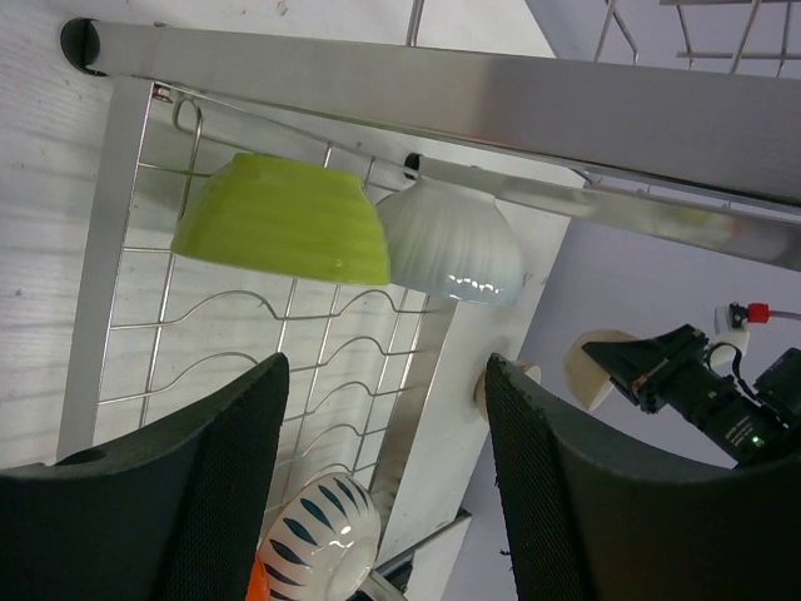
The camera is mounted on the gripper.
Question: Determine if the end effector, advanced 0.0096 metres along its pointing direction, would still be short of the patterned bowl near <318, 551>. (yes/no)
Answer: Yes

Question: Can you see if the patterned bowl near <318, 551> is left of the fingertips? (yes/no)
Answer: Yes

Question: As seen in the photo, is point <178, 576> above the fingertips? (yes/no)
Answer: No

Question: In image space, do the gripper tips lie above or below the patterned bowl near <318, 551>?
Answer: Above

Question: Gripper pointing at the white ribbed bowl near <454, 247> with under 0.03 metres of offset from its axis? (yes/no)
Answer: No

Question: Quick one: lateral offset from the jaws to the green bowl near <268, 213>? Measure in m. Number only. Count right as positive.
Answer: -0.048

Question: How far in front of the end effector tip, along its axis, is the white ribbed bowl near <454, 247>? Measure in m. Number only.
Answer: 0.133

